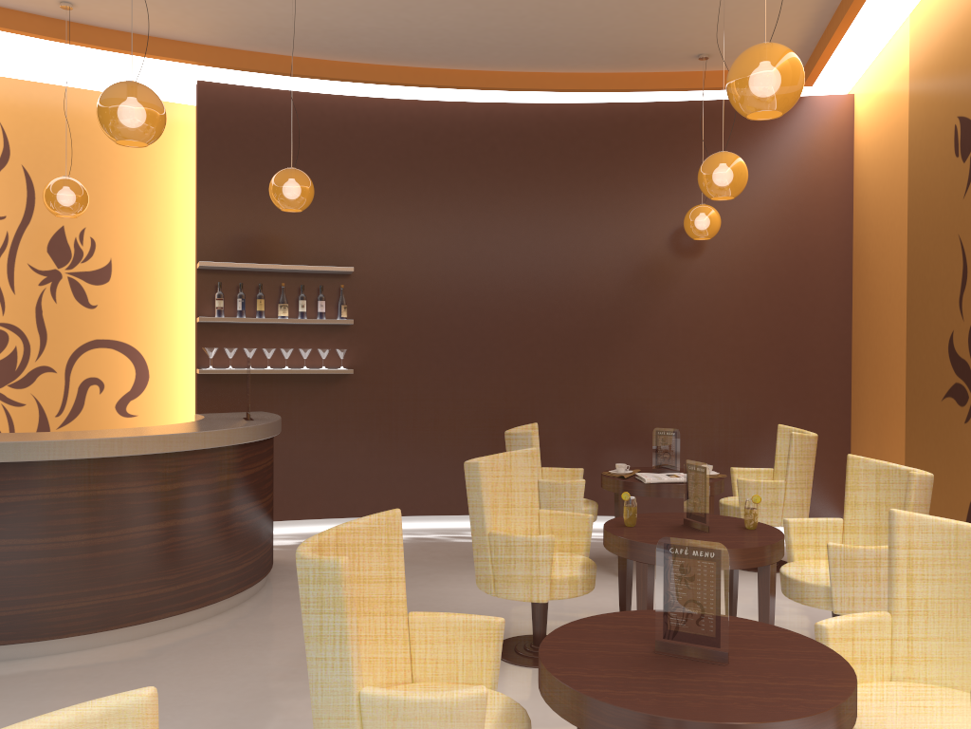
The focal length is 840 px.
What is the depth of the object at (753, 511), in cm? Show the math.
Opposite edges: (754, 494), (749, 529)
True size ≈ 17.4 cm
Apparent size = √((754 − 749)² + (529 − 494)²) = 35 px
Depth = focal length × true size / apparent size = 840 × 17.4 / 35 = 417.6 cm
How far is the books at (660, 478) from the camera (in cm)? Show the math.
Opposite edges: (635, 477), (686, 477)
True size ≈ 35.4 cm
Apparent size = 686 − 635 = 51 px
Depth = focal length × true size / apparent size = 840 × 35.4 / 51 = 583.1 cm
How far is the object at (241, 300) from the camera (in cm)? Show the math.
Opposite edges: (241, 282), (241, 318)
True size ≈ 29.3 cm
Apparent size = 318 − 282 = 36 px
Depth = focal length × true size / apparent size = 840 × 29.3 / 36 = 683.7 cm
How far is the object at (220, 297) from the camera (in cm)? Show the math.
Opposite edges: (219, 282), (219, 317)
True size ≈ 29.0 cm
Apparent size = 317 − 282 = 35 px
Depth = focal length × true size / apparent size = 840 × 29.0 / 35 = 696.0 cm
